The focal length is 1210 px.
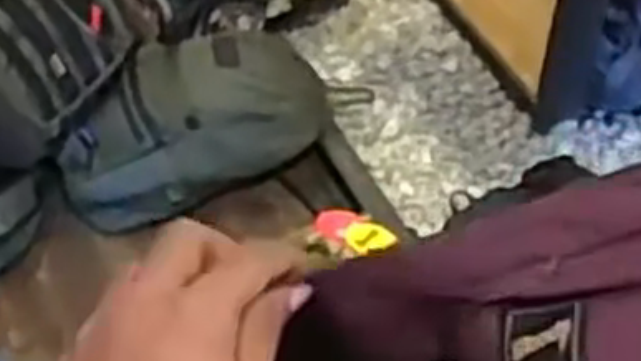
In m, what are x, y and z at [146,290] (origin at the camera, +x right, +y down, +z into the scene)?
(-0.066, 0.042, 0.459)

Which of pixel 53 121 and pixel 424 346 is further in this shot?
pixel 53 121

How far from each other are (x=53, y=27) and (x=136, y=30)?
214 millimetres

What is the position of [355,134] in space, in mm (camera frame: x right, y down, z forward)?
(61, -80, 2127)

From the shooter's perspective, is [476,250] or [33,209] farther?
[33,209]

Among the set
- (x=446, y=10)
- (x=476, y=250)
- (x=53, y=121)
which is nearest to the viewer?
(x=476, y=250)

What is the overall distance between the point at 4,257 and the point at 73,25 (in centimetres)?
37.6

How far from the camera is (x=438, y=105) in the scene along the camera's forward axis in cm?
215.6

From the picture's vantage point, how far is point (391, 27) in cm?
227.5

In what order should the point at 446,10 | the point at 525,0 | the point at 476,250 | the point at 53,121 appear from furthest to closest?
the point at 446,10, the point at 525,0, the point at 53,121, the point at 476,250

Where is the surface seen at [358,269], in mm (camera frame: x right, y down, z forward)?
(16, 36, 498)

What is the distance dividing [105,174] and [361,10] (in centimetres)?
67.6

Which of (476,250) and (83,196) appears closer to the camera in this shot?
(476,250)

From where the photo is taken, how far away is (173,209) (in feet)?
6.239

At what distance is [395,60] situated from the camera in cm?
220.9

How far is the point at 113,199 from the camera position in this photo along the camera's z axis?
75.63 inches

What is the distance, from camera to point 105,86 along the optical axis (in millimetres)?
1911

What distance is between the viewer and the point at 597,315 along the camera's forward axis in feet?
1.428

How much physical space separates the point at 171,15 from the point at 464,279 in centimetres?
171.1

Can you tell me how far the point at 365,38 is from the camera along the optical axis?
7.403 feet

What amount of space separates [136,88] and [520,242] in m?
1.525

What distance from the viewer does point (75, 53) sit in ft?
6.181
